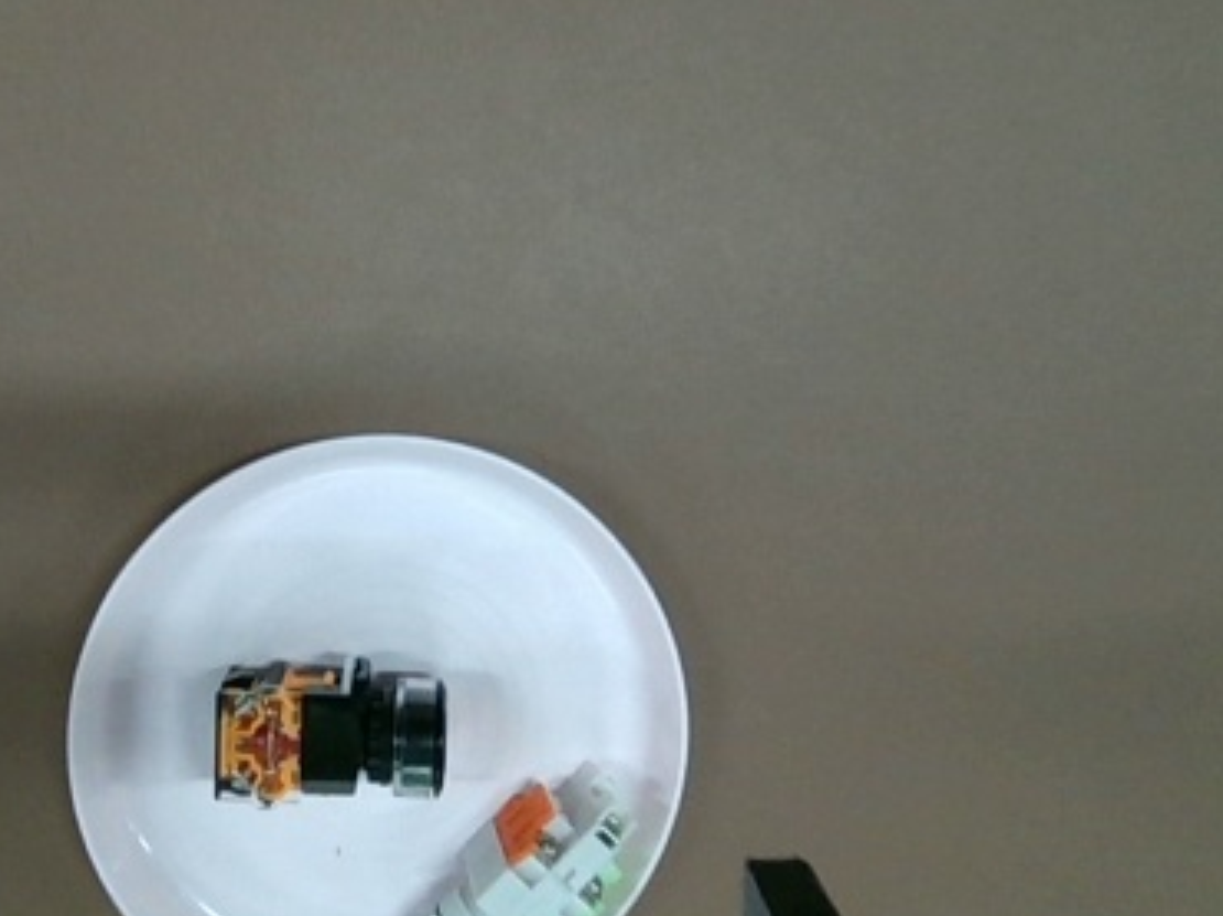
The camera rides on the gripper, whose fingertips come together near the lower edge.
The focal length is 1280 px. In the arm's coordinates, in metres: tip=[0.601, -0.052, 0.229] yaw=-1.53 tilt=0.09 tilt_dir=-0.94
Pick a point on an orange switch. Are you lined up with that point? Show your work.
Orange switch: at (322, 732)
Where the gripper would land: (354, 567)
Error right in the picture ≈ -0.010 m
Error up in the picture ≈ -0.042 m
Picture right, in the arm's axes = (cos(yaw), sin(yaw)) = (cos(-1.53), sin(-1.53)) = (0.041, -0.999)
Picture up, in the arm's axes = (-sin(yaw), cos(yaw)) = (0.999, 0.041)
Move = error right · picture right + error up · picture up = -0.010 · (0.041, -0.999) + (-0.042) · (0.999, 0.041) = (-0.042, 0.008) m
Target = tip + move = (0.601, -0.052) + (-0.042, 0.008) = (0.559, -0.044) m
Length of the move = √((-0.042)² + 0.008²) = 0.043 m
Lined up (within 0.02 m)? 0.043 ≥ 0.02, so no
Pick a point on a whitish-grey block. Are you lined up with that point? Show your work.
Whitish-grey block: at (517, 901)
Where the gripper would land: (354, 567)
Error right in the picture ≈ 0.045 m
Error up in the picture ≈ -0.093 m
Picture right, in the arm's axes = (cos(yaw), sin(yaw)) = (cos(-1.53), sin(-1.53)) = (0.041, -0.999)
Picture up, in the arm's axes = (-sin(yaw), cos(yaw)) = (0.999, 0.041)
Move = error right · picture right + error up · picture up = 0.045 · (0.041, -0.999) + (-0.093) · (0.999, 0.041) = (-0.091, -0.049) m
Target = tip + move = (0.601, -0.052) + (-0.091, -0.049) = (0.510, -0.101) m
Length of the move = √((-0.091)² + (-0.049)²) = 0.103 m
Lined up (within 0.02 m)? 0.103 ≥ 0.02, so no
